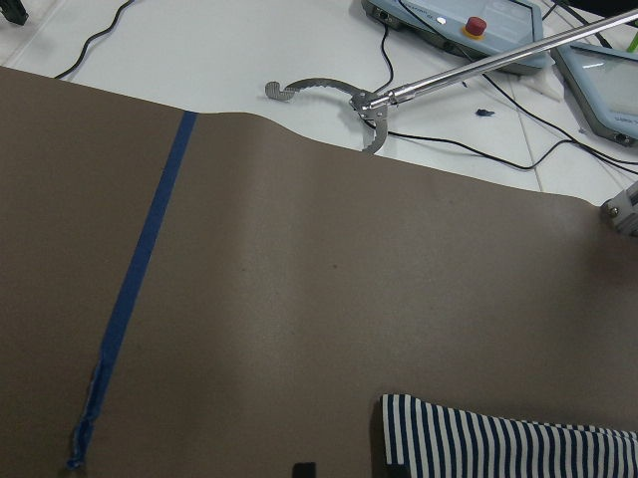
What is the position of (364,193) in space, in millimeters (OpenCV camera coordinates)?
(34, -37, 356)

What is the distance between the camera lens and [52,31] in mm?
523

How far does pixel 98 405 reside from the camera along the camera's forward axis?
23.0 cm

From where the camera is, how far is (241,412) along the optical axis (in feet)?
0.804

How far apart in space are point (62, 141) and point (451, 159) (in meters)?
0.425

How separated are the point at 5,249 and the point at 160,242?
0.276ft

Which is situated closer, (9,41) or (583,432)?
(583,432)

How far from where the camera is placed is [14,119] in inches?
12.39

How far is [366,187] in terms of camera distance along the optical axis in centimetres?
36.0

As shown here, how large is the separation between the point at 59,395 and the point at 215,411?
77mm

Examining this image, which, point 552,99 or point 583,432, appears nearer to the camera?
point 583,432

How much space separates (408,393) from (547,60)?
648 millimetres

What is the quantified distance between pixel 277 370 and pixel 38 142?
22.0 centimetres

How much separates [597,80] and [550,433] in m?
0.661

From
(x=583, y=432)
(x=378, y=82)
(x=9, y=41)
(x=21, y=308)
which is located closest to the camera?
(x=21, y=308)

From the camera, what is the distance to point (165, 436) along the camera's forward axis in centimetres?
23.0

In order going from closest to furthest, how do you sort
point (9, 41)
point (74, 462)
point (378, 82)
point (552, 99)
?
point (74, 462) → point (9, 41) → point (378, 82) → point (552, 99)

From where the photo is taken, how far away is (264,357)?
0.870 ft

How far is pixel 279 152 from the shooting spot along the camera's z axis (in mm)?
356

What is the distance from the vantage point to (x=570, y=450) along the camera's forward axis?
273 millimetres

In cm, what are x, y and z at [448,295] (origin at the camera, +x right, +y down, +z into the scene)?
(8.9, 3.7, 32.2)

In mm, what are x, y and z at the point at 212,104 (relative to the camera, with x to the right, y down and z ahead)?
(-120, -155, 521)

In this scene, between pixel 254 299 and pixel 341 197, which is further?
pixel 341 197
